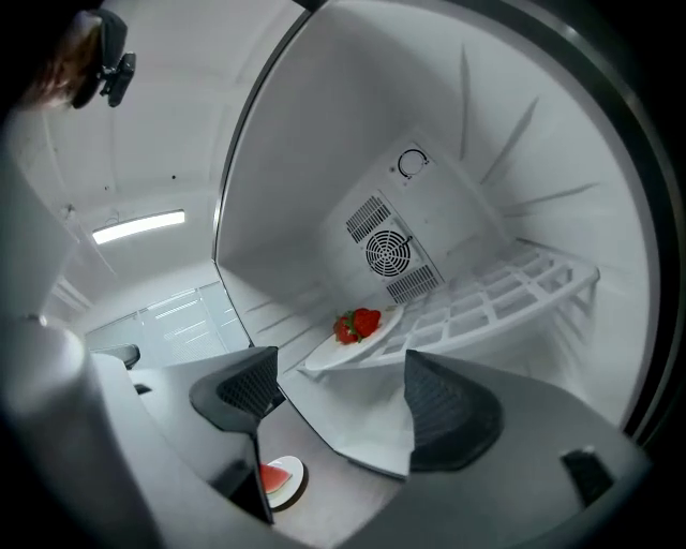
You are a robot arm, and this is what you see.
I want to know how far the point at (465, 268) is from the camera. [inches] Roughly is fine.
The camera sees the point at (465, 268) at a depth of 8 inches.
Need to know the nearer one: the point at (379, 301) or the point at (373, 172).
In this photo, of the point at (379, 301) and the point at (373, 172), the one closer to the camera is the point at (373, 172).
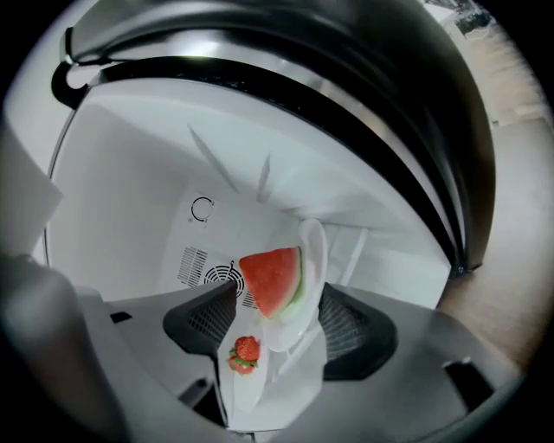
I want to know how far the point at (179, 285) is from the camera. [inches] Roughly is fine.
The camera sees the point at (179, 285) at a depth of 9 inches.
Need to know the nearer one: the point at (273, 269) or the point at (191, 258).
In this photo, of the point at (273, 269) and the point at (191, 258), the one closer to the camera is the point at (273, 269).
